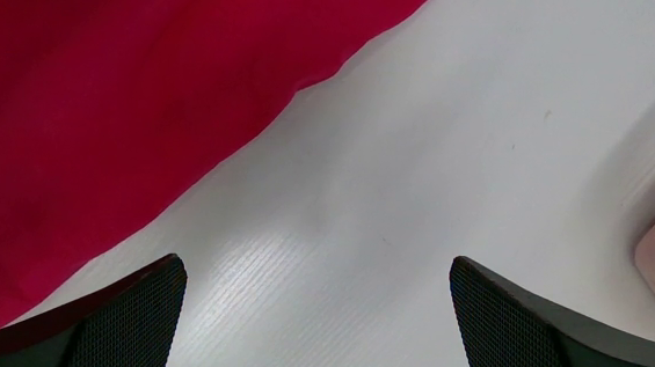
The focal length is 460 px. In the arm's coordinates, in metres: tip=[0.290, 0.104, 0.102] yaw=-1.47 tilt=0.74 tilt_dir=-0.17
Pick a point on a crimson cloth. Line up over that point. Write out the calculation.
Crimson cloth: pixel (118, 59)
Spot straight below the gripper: (275, 217)
Offset right in the image ≈ -0.069 m
Offset up in the image ≈ 0.073 m
Image right, in the arm's axes = (cos(yaw), sin(yaw)) = (cos(-1.47), sin(-1.47)) = (0.101, -0.995)
Image up, in the arm's axes = (-sin(yaw), cos(yaw)) = (0.995, 0.101)
Move = offset right × image right + offset up × image up = -0.069 × (0.101, -0.995) + 0.073 × (0.995, 0.101) = (0.066, 0.076) m
New position = tip + move = (0.290, 0.104) + (0.066, 0.076) = (0.356, 0.180) m
Distance to move = √(0.066² + 0.076²) = 0.101 m
Already lined up (within 0.02 m)? 0.101 ≥ 0.02, so no
